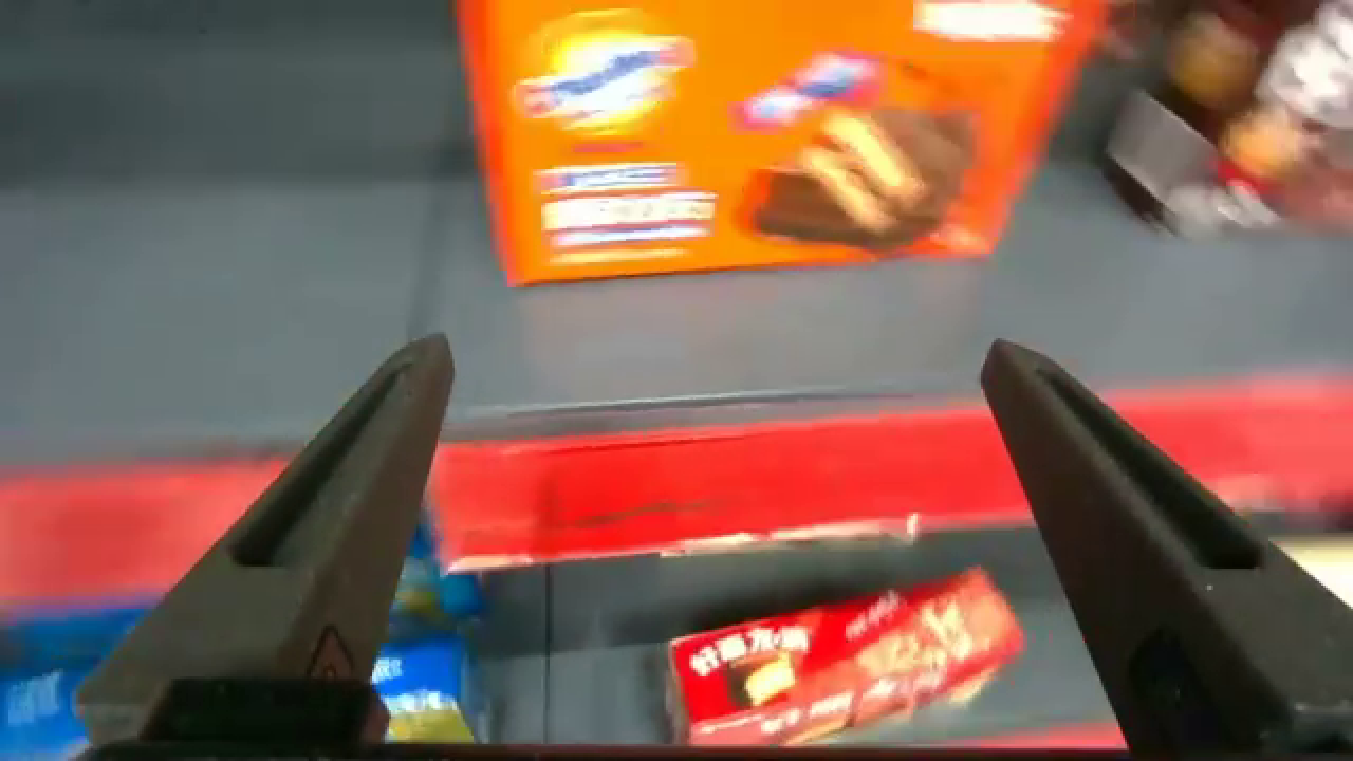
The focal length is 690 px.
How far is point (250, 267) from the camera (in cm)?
25.1
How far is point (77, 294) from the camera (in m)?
0.238
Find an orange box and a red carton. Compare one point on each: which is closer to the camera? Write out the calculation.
Orange box: pixel (749, 134), depth ≈ 21.9 cm
Red carton: pixel (800, 675), depth ≈ 43.7 cm
Depths: 21.9 < 43.7
Closer: orange box
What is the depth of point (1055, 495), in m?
0.101
